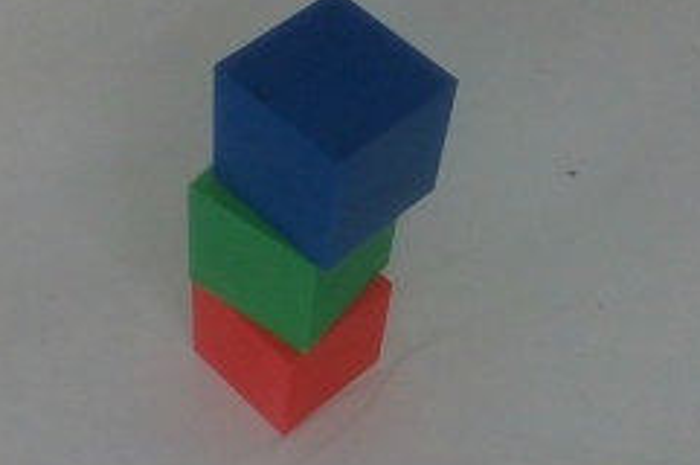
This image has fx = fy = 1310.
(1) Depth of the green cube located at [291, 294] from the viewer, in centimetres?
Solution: Approximately 42 centimetres.
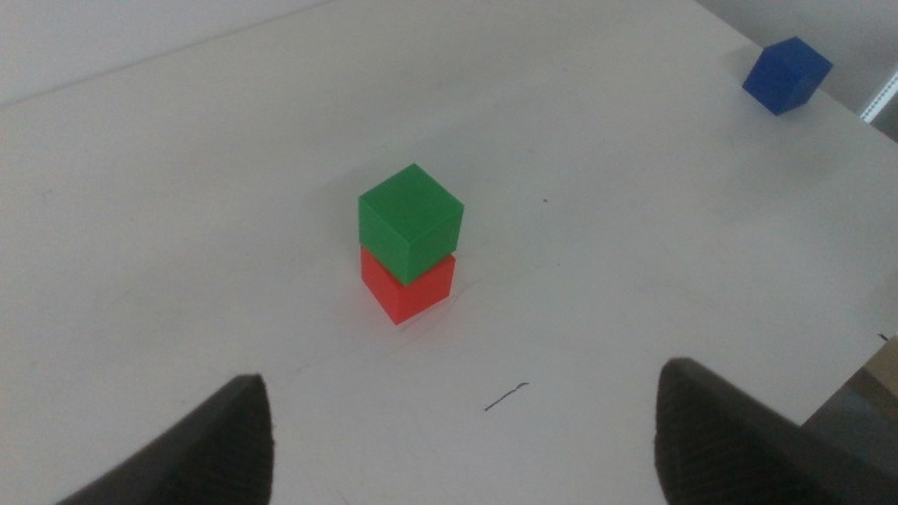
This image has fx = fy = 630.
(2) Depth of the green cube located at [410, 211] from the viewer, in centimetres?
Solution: Approximately 41 centimetres.
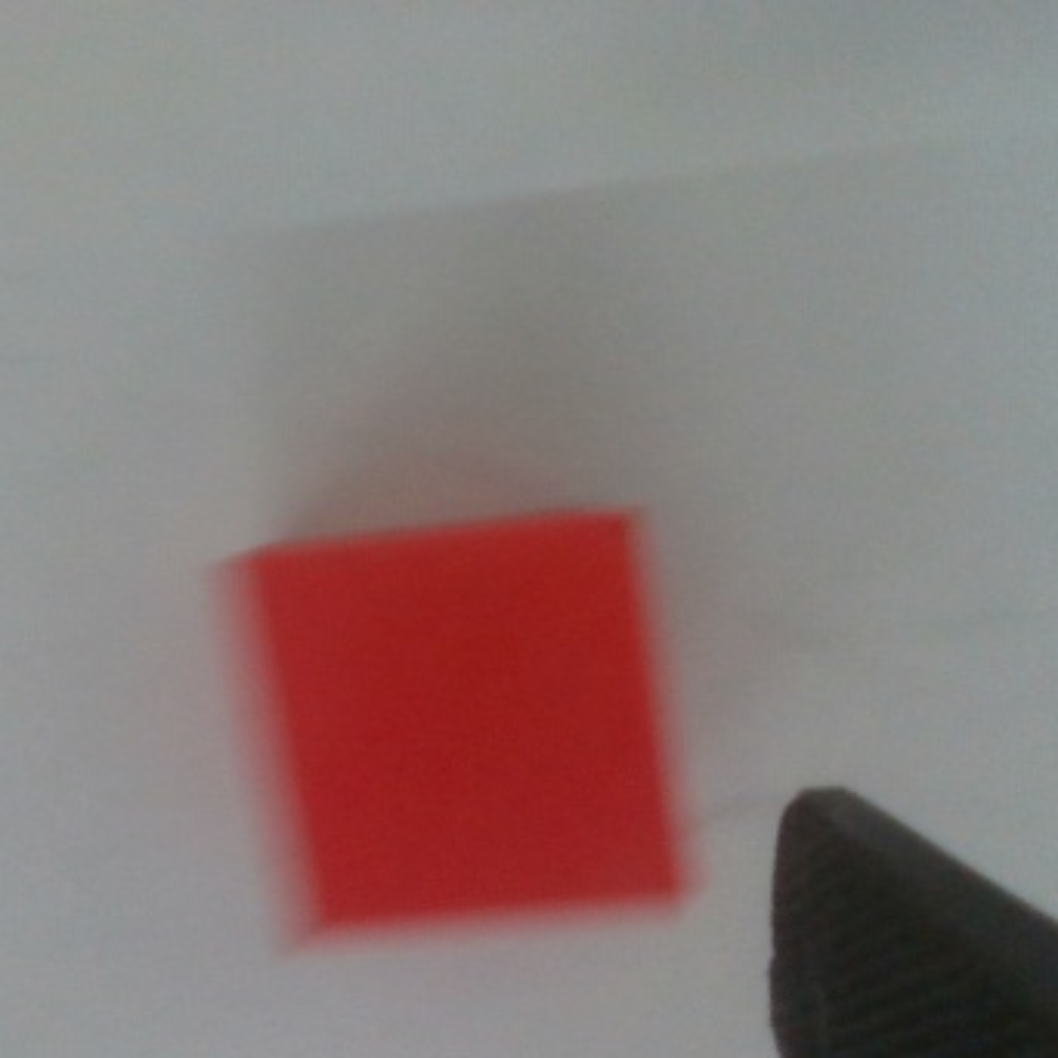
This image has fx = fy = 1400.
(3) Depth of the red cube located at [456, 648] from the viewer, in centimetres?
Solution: Approximately 18 centimetres.
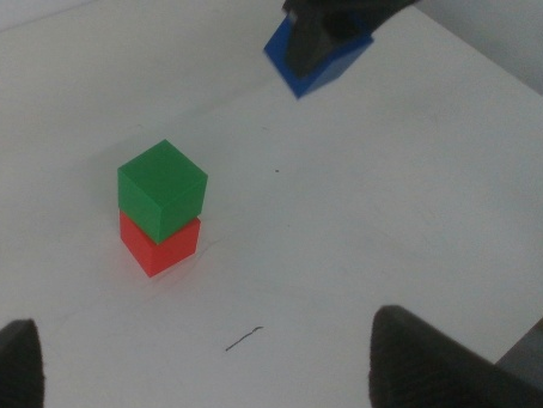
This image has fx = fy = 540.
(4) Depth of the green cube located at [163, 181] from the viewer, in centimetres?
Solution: Approximately 41 centimetres.
